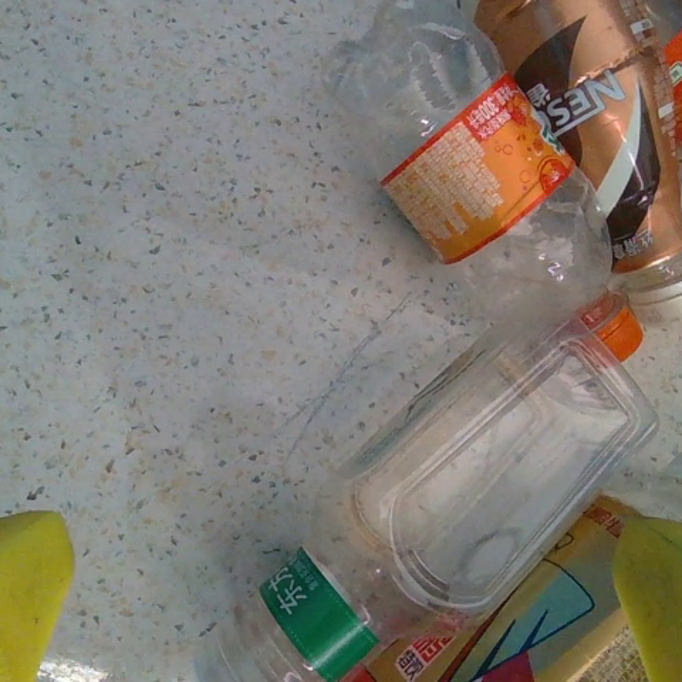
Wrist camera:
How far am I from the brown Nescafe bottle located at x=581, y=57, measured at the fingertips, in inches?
roughly 7.5 inches

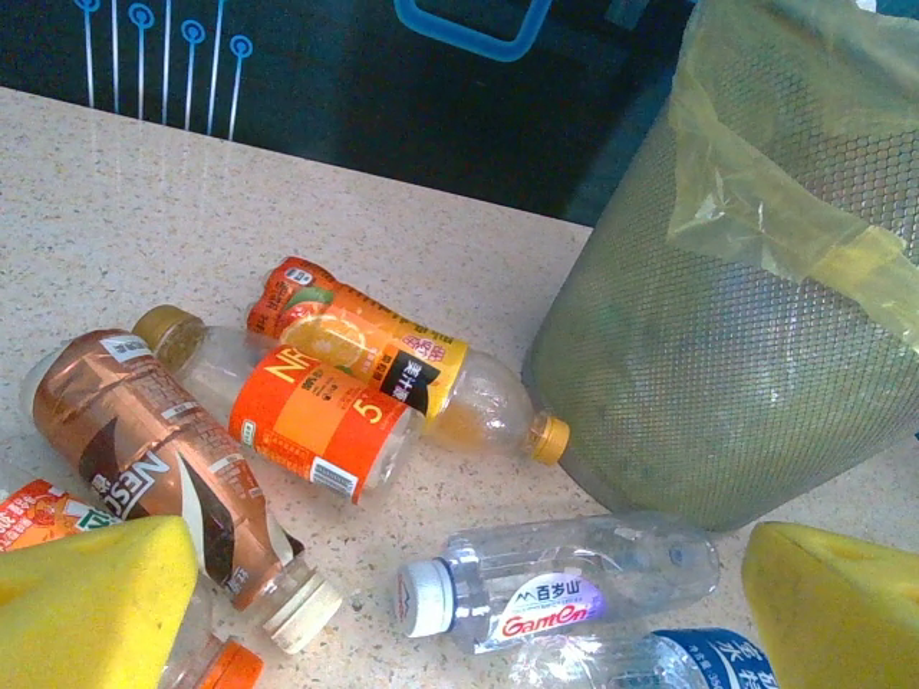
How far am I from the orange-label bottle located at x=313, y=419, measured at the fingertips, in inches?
roughly 7.6 inches

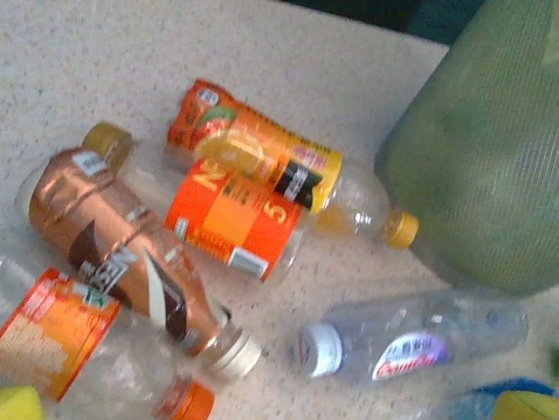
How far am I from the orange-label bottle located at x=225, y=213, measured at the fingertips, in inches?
roughly 7.9 inches

